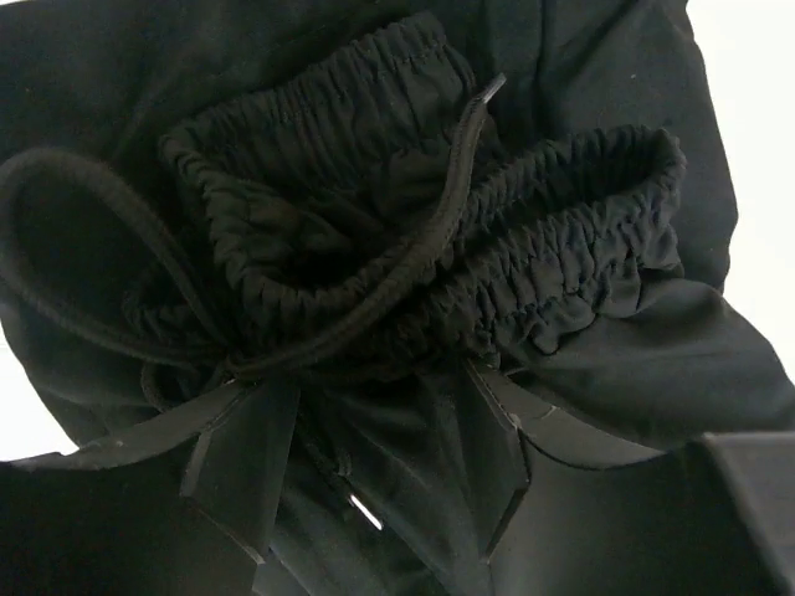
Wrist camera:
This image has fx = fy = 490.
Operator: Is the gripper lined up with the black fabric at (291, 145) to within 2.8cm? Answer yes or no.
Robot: no
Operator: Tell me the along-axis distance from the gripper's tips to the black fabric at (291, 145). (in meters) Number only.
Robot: 0.035
